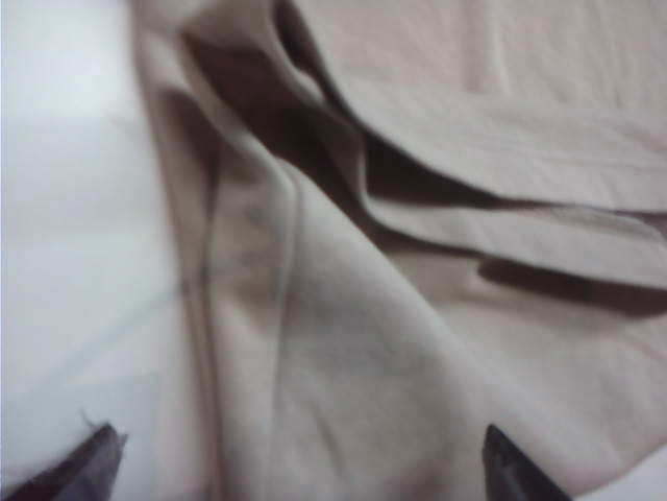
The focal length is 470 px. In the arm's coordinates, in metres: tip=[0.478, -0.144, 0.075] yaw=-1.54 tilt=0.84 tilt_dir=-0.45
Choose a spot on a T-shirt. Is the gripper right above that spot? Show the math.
T-shirt: pixel (343, 343)
Spot straight below the gripper: (260, 426)
Gap right in the picture ~ 0.019 m
Gap up in the picture ~ 0.019 m
Picture right, in the arm's axes = (cos(yaw), sin(yaw)) = (cos(-1.54), sin(-1.54)) = (0.031, -1.000)
Picture up, in the arm's axes = (-sin(yaw), cos(yaw)) = (1.000, 0.031)
Move = gap right * picture right + gap up * picture up = 0.019 * (0.031, -1.000) + 0.019 * (1.000, 0.031) = (0.020, -0.018) m
New position = tip + move = (0.478, -0.144) + (0.020, -0.018) = (0.498, -0.162) m
Distance to move = sqrt(0.020**2 + (-0.018)**2) = 0.027 m
Lined up (within 0.02 m)? 0.027 >= 0.02, so no
